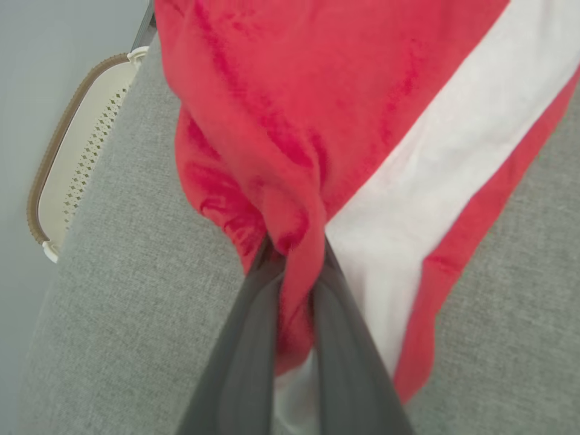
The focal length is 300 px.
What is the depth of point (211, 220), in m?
0.131
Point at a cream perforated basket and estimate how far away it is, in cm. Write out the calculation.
Location: (75, 139)
Edge pixels: (36, 240), (116, 54)
Size in the image = sqrt((116 - 36)**2 + (240 - 54)**2) = 202 px
Real size ~ 29.6 cm
Depth = focal length * real size / size in the image = 300 * 29.6 / 202 = 44.0 cm
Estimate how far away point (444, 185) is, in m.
0.113
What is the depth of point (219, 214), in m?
0.123
